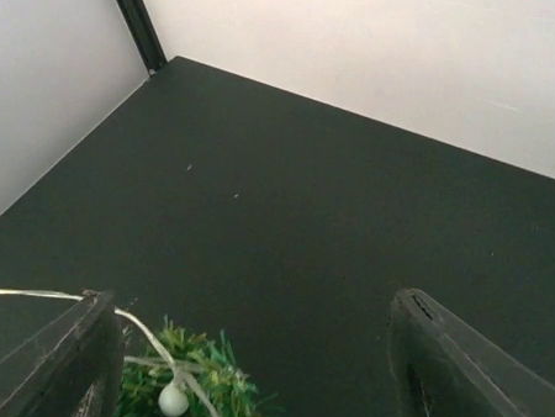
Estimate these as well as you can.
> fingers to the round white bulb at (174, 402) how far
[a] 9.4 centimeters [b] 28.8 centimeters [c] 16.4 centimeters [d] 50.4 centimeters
[c] 16.4 centimeters
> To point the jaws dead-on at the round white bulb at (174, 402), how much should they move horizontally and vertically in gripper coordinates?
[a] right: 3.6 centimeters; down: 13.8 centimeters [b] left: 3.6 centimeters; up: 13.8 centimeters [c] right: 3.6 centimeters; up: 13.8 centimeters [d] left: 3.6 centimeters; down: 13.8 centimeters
[d] left: 3.6 centimeters; down: 13.8 centimeters
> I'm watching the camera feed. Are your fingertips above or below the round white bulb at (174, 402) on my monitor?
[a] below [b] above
[b] above
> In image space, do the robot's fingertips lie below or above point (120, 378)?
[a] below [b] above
[b] above
